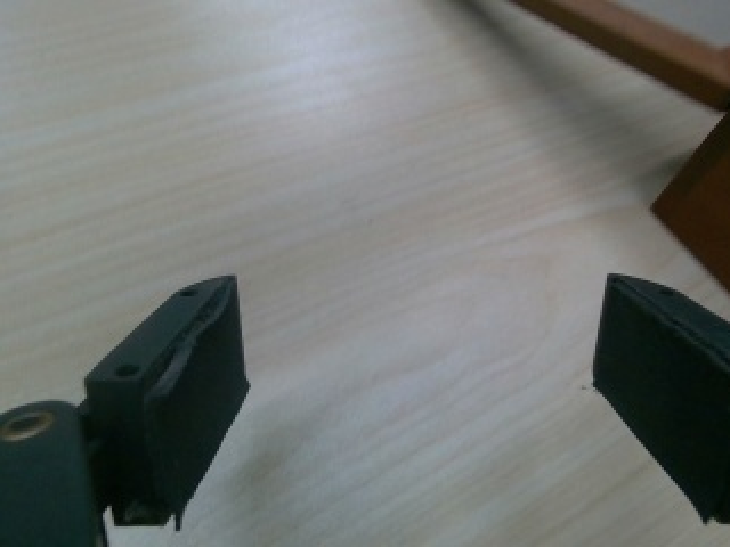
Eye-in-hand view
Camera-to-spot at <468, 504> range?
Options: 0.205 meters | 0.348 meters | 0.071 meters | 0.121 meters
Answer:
0.121 meters
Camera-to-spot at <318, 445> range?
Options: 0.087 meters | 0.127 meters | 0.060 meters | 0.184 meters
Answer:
0.127 meters
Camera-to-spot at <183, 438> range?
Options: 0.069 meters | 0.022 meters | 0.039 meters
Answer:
0.069 meters
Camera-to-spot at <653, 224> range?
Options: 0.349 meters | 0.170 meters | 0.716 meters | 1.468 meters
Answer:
0.170 meters
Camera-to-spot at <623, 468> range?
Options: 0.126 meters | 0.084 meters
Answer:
0.126 meters
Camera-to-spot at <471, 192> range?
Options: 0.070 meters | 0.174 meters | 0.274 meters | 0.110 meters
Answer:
0.174 meters
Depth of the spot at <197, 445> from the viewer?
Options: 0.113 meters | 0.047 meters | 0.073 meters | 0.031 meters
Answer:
0.073 meters
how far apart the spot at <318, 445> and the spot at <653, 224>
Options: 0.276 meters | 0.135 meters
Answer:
0.135 meters
